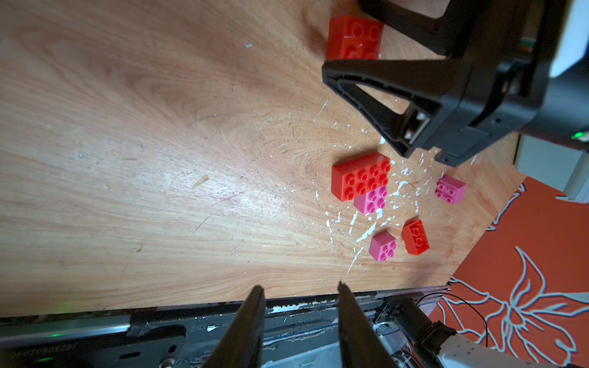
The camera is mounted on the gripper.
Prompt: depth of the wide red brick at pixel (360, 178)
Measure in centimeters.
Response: approx. 20.7cm

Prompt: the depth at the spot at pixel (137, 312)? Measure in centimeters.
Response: approx. 18.5cm

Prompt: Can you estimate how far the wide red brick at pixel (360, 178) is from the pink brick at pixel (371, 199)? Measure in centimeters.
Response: approx. 3.6cm

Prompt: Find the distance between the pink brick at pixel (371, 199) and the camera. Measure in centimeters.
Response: approx. 22.9cm

